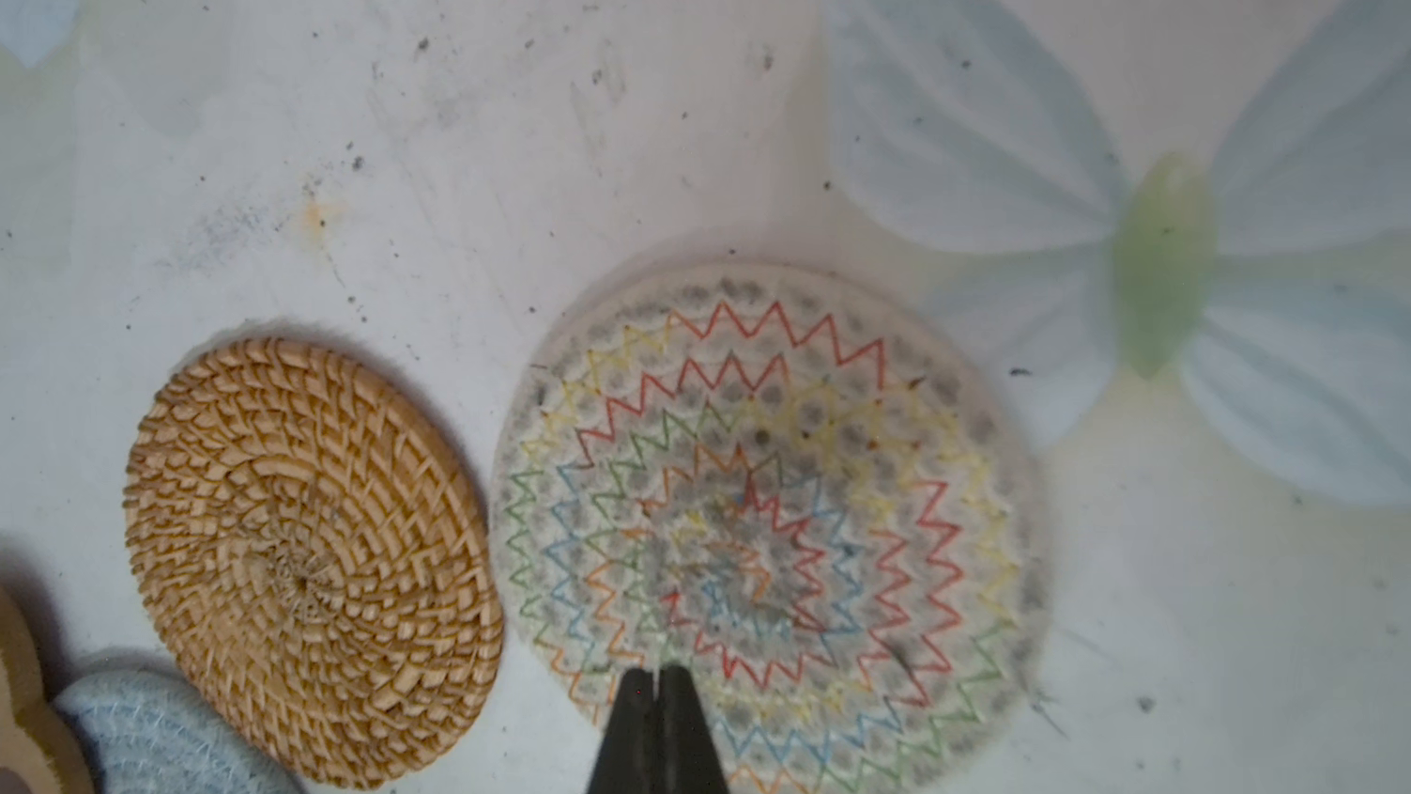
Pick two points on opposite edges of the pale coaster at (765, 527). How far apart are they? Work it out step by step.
True size ≈ 11.3 cm
Edge pixels: (518, 385), (1034, 673)
Size in the image = √((1034 − 518)² + (673 − 385)²) = 591 px
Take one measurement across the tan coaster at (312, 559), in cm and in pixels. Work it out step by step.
True size ≈ 11.1 cm
Edge pixels: (186, 365), (447, 751)
Size in the image = √((447 − 186)² + (751 − 365)²) = 466 px
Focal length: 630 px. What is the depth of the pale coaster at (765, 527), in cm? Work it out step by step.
Depth = focal length × true size / size in the image = 630 × 11.3 / 591 = 12.0 cm
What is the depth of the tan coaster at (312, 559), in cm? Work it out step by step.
Depth = focal length × true size / size in the image = 630 × 11.1 / 466 = 15.0 cm
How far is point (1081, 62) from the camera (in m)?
0.10
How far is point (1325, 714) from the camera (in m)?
0.11
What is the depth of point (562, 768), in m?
0.15
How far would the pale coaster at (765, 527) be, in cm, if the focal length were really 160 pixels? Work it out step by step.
Depth = focal length × true size / size in the image = 160 × 11.3 / 591 = 3.1 cm
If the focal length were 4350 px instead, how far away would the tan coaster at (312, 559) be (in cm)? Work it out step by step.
Depth = focal length × true size / size in the image = 4350 × 11.1 / 466 = 103.6 cm
